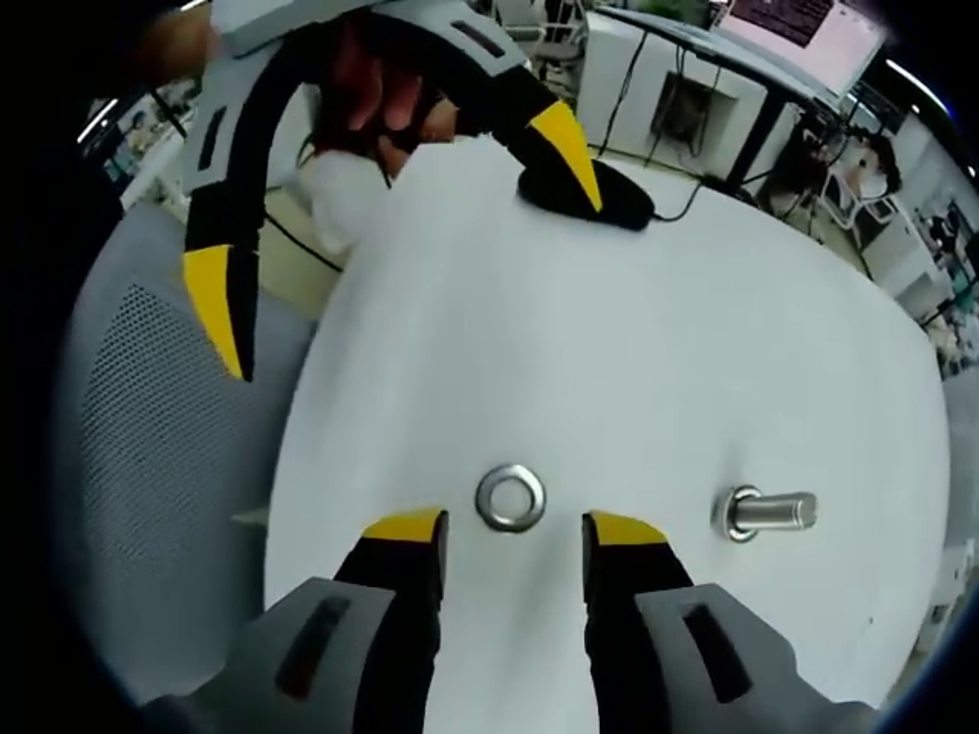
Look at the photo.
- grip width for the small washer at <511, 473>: 0.035 m
